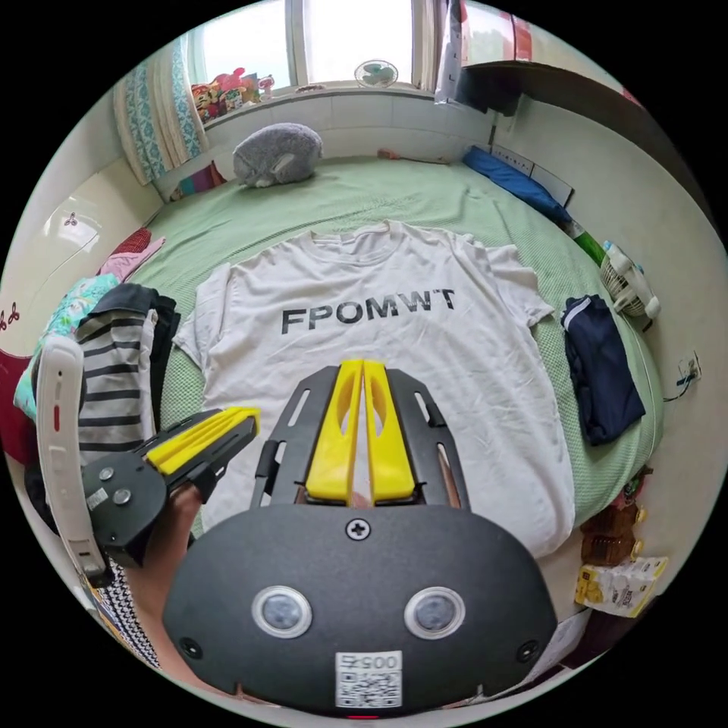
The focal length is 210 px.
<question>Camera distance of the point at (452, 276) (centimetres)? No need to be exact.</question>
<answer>Maybe 32 cm.</answer>
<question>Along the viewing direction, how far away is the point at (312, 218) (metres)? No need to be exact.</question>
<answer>Roughly 0.46 m from the viewpoint.</answer>
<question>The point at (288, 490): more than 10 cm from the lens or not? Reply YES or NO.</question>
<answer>NO</answer>
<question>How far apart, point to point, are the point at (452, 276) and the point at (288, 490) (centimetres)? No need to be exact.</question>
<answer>I'd say 37 cm.</answer>
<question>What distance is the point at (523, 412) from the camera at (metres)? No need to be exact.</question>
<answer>I'd estimate 0.22 m.</answer>
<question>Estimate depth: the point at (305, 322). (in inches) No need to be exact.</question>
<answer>Estimated at 12 in.</answer>
